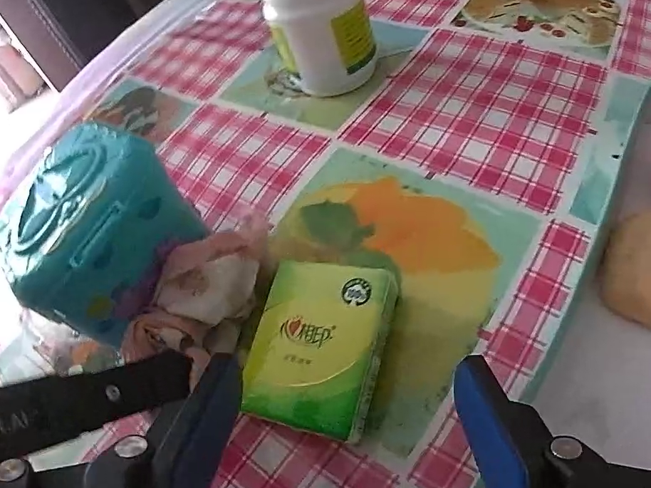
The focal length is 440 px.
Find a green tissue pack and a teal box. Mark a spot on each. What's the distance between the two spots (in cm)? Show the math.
Green tissue pack: pixel (323, 350), depth ≈ 15.2 cm
Teal box: pixel (87, 229), depth ≈ 13.5 cm
Difference in the image plane ≈ 9.3 cm
Depth difference = 15.2 - 13.5 = 1.7 cm
Distance = √(difference in the image plane² + depth difference²) = √(9.3² + 1.7²) = 9.5 cm
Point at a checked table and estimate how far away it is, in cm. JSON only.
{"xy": [478, 99], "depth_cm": 23.1}
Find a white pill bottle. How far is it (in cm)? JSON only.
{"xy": [318, 14], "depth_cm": 21.4}
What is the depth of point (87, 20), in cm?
59.0
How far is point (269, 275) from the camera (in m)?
0.204
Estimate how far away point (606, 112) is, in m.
0.202
